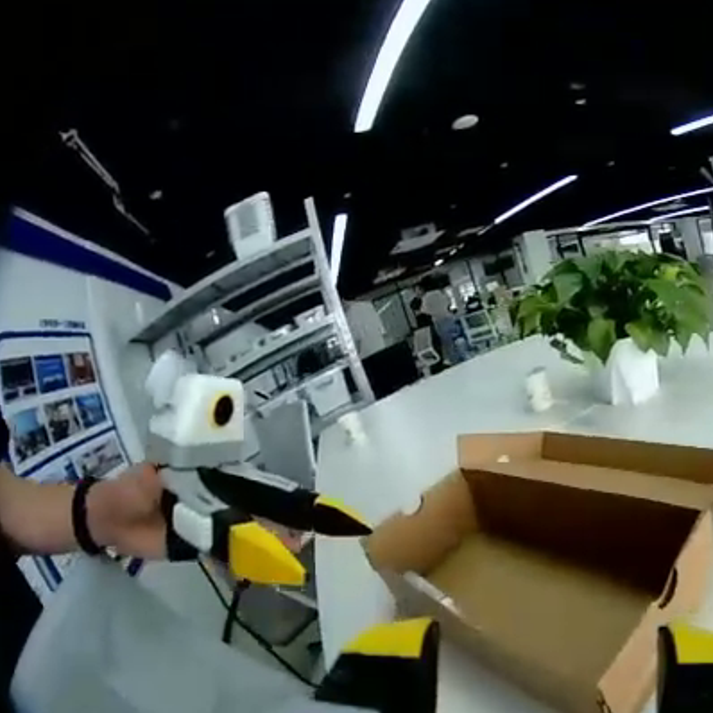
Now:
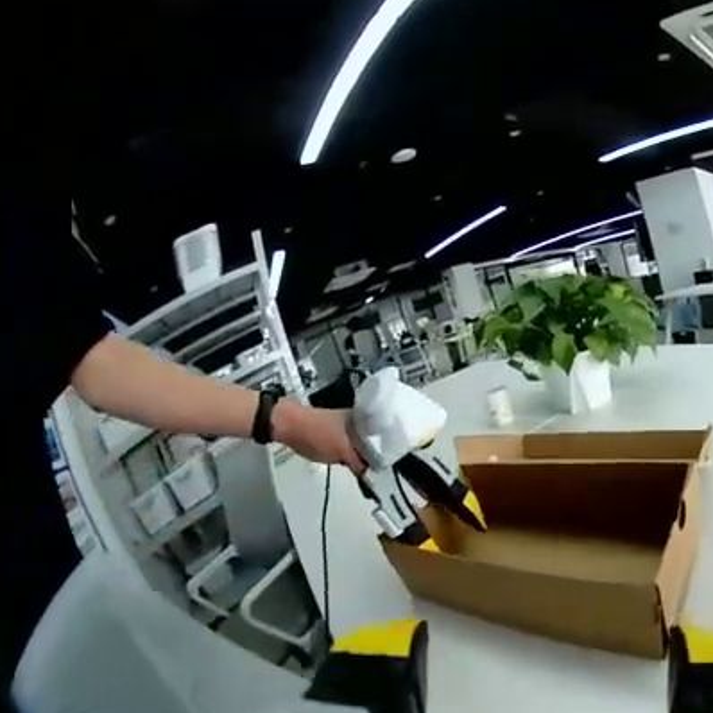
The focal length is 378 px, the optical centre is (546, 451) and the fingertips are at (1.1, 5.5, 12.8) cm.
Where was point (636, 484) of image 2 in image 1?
[639, 524]
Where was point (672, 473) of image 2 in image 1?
[679, 519]
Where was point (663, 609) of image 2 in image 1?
[611, 712]
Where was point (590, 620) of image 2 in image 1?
[543, 689]
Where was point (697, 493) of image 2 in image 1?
[707, 546]
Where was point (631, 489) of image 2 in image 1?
[635, 528]
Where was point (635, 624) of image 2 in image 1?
[587, 706]
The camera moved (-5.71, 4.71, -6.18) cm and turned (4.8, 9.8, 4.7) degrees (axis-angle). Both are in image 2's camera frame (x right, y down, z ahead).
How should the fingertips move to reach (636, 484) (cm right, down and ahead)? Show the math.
Match in image 1: (639, 524)
Lens distortion: small
Corrected for the turn = (639, 524) rotated by (-4.8, -9.8, -4.7) degrees = (581, 550)
Parallax in y = 550 − 484 = 66 px
Pixels from centre = 550 − 451 = 99 px
Depth = (focal length × move down − pixels from centre × move ahead) ÷ parallax = (378 × 4.71 − 99 × (-6.18)) ÷ 66 = (1780.38 − (-611.82)) ÷ 66 = 2392.2 ÷ 66 = 36.2 cm
Right of the camera ≈ 8.8 cm
Down from the camera ≈ 3.3 cm
Offset = (right, down, depth) − fingertips = (8.8, 3.3, 36.2) − (1.1, 5.5, 12.8) = (7.7, -2.2, 23.4) cm
Between the fingers? no
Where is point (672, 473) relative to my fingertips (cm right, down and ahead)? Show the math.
Match in image 1: (679, 519)
Lens distortion: small
Corrected for the turn = (679, 519) rotated by (-4.8, -9.8, -4.7) degrees = (618, 540)
Parallax in y = 540 − 473 = 67 px
Pixels from centre = 540 − 451 = 89 px
Depth = (focal length × move down − pixels from centre × move ahead) ÷ parallax = (378 × 4.71 − 89 × (-6.18)) ÷ 67 = (1780.38 − (-550.02)) ÷ 67 = 2330.4 ÷ 67 = 34.8 cm
Right of the camera ≈ 12.1 cm
Down from the camera ≈ 2.2 cm
Offset = (right, down, depth) − fingertips = (12.1, 2.2, 34.8) − (1.1, 5.5, 12.8) = (11.0, -3.3, 22.0) cm
Between the fingers? no
